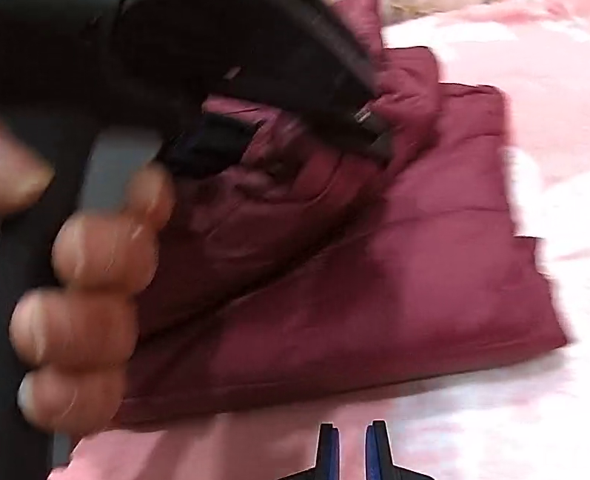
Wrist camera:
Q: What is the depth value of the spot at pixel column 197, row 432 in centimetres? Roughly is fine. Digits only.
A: 19
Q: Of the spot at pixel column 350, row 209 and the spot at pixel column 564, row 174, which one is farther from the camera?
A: spot at pixel column 564, row 174
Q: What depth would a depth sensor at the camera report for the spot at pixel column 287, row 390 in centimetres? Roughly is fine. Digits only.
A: 17
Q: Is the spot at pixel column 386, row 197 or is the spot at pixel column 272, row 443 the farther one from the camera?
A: spot at pixel column 386, row 197
